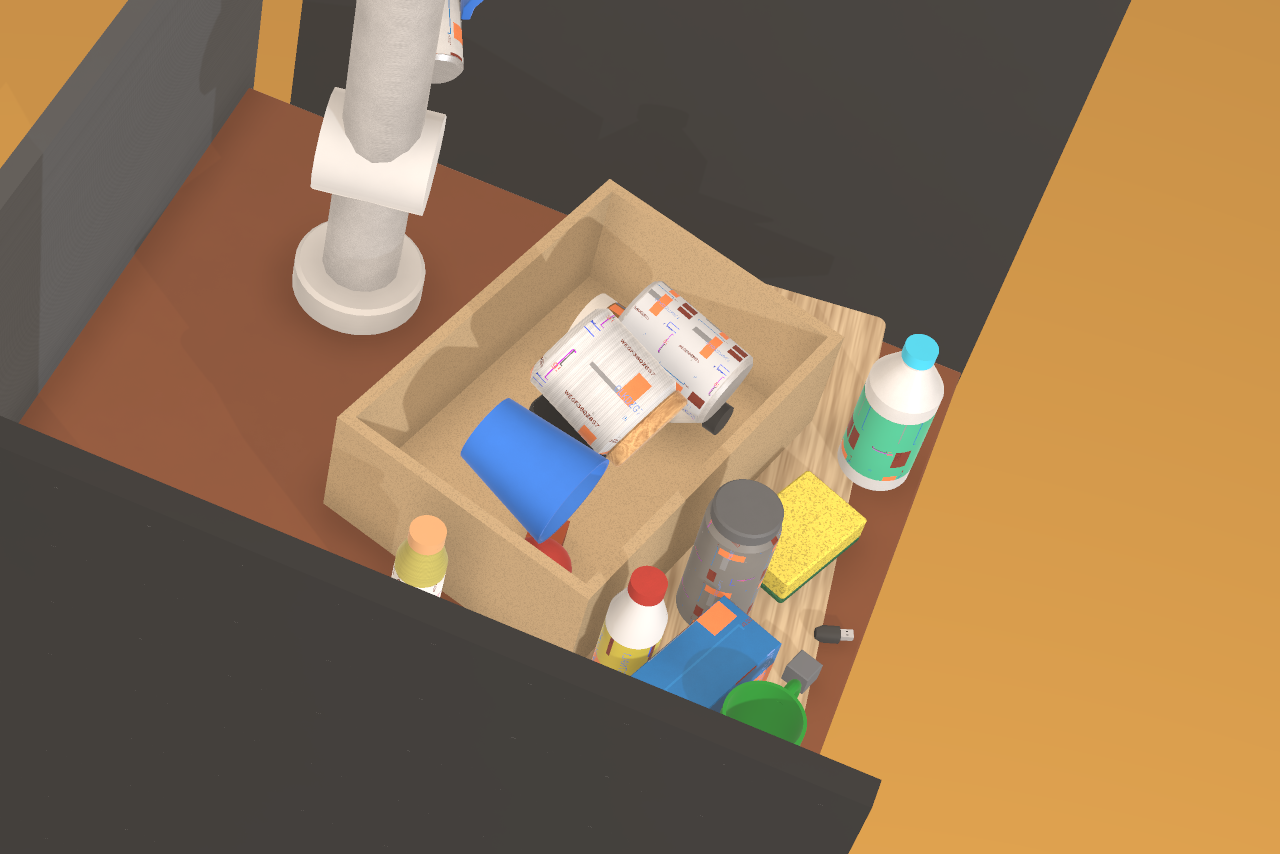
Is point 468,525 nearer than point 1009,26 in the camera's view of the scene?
Yes

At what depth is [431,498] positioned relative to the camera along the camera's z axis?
2139mm

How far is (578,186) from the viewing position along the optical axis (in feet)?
8.952

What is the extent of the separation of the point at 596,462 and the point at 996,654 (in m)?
1.375

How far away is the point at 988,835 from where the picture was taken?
3.233 m

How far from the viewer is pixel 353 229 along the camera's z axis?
2.291 m

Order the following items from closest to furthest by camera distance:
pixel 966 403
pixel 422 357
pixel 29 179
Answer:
pixel 29 179 → pixel 422 357 → pixel 966 403

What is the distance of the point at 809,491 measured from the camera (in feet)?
7.590

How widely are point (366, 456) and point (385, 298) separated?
0.775 ft

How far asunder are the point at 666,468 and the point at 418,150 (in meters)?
0.360

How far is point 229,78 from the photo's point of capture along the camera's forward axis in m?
2.448

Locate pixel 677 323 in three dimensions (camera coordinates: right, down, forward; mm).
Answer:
(32, -88, 2240)

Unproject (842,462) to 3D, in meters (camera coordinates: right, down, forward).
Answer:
(0.182, 0.032, 2.371)

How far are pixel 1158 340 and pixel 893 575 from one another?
0.631 m

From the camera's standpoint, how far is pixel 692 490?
217.6 cm

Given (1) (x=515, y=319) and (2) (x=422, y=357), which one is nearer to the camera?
(2) (x=422, y=357)

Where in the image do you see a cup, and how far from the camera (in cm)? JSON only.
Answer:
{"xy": [532, 467], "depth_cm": 213.8}

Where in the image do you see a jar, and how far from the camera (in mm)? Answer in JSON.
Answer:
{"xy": [608, 386], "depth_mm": 2163}

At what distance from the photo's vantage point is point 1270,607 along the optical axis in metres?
3.538
